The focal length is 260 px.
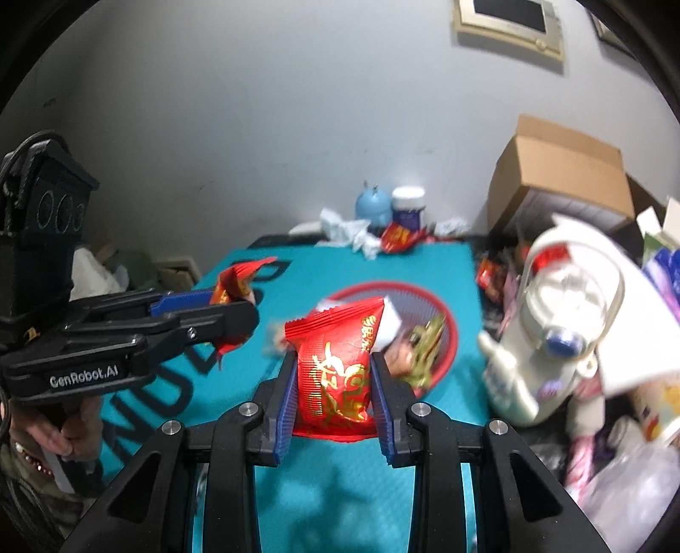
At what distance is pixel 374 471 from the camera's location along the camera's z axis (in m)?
0.205

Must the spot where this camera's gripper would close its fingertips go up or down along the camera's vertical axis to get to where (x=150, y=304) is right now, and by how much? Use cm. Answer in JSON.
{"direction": "up", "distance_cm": 2.7}

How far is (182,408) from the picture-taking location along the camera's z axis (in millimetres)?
299

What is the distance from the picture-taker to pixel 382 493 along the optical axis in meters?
0.184

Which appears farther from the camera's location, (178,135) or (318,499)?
(178,135)

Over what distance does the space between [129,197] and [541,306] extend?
143.1cm

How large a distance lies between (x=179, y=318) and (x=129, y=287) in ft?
4.306

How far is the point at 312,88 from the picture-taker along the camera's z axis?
45.0cm

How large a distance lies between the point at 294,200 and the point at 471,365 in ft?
1.865

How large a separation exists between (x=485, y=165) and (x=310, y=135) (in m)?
0.393

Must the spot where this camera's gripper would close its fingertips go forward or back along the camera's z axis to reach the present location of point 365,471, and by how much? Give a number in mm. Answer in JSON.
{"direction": "forward", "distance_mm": 77}

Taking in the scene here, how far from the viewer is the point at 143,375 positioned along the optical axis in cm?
7.4

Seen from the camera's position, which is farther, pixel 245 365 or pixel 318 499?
pixel 245 365

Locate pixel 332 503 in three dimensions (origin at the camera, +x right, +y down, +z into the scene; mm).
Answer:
(-3, 199, 185)

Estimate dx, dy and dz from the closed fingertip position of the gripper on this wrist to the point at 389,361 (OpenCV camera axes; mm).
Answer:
(52, 33, 117)

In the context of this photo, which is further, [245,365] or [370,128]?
[370,128]

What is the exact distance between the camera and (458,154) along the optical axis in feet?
1.454

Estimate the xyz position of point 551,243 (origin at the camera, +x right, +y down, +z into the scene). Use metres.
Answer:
(0.151, -0.033, 0.135)

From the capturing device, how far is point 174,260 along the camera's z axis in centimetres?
103.8

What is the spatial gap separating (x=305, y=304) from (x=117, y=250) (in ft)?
5.345

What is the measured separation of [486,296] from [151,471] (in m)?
0.428

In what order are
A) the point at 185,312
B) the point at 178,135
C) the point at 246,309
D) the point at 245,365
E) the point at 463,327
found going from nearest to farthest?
the point at 185,312, the point at 246,309, the point at 463,327, the point at 245,365, the point at 178,135

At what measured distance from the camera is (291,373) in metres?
0.099

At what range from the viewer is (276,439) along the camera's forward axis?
68 millimetres

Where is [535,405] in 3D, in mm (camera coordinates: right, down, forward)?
(152, 87, 142)

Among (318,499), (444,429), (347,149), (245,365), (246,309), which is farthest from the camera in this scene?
(347,149)

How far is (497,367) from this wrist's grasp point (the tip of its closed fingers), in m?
0.148
